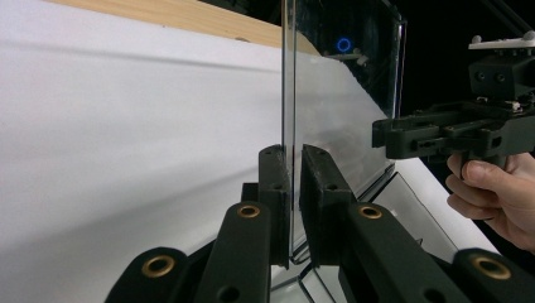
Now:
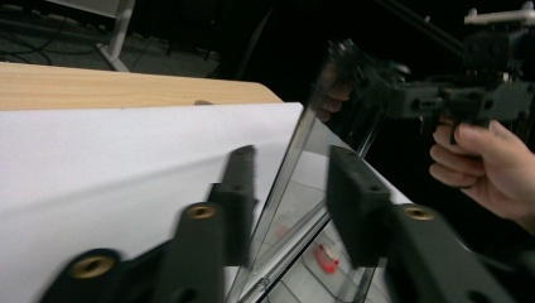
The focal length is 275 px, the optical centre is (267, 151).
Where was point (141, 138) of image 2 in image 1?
[184, 63]
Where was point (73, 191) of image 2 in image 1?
[111, 106]
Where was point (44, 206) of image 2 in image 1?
[79, 116]
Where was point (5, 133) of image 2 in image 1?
[36, 24]
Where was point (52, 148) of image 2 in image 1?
[88, 53]
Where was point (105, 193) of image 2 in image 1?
[145, 115]
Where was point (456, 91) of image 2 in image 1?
moved
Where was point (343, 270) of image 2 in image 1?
hidden
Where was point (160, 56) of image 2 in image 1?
out of view
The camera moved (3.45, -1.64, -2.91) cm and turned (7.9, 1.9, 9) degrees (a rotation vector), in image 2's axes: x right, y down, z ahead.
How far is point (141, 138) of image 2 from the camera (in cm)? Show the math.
Same point in image 1: (184, 63)
Lens distortion: small
With the camera's turn undone = (184, 63) rotated by (-7.9, -1.9, -9) degrees = (167, 117)
Parallax in x = 167 - 141 = 26 px
Pixels from centre = 167 - 267 = -100 px
Depth = (focal length * move right - pixels from centre * move ahead) / parallax = (275 * 3.45 - (-100) * (-2.91)) / 26 = (948.75 - 291) / 26 = 657.75 / 26 = 25.3 cm
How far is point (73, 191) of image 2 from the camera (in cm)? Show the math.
Same point in image 1: (111, 106)
Lens distortion: small
With the camera's turn undone = (111, 106) rotated by (-7.9, -1.9, -9) degrees = (98, 170)
Parallax in x = 98 - 73 = 25 px
Pixels from centre = 98 - 267 = -169 px
Depth = (focal length * move right - pixels from centre * move ahead) / parallax = (275 * 3.45 - (-169) * (-2.91)) / 25 = (948.75 - 491.79) / 25 = 456.96 / 25 = 18.3 cm
